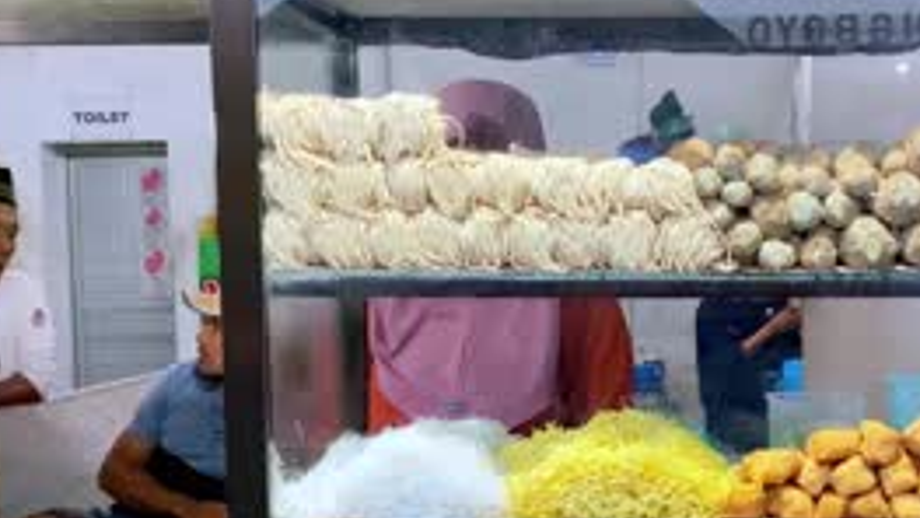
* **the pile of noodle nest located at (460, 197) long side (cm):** 48
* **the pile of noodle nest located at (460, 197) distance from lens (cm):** 168
